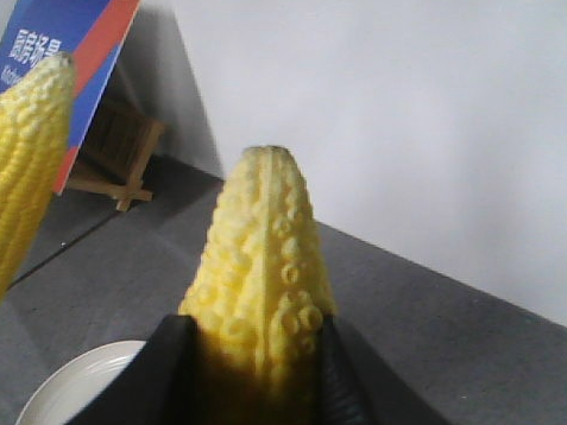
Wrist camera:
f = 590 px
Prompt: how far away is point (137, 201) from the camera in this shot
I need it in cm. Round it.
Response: ~105 cm

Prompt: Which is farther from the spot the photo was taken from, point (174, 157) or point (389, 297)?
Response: point (174, 157)

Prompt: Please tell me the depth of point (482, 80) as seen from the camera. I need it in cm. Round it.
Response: ~52 cm

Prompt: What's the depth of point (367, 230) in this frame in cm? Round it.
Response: ~78 cm

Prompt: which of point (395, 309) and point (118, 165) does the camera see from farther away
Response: point (118, 165)

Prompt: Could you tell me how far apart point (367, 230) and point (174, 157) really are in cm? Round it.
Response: ~51 cm

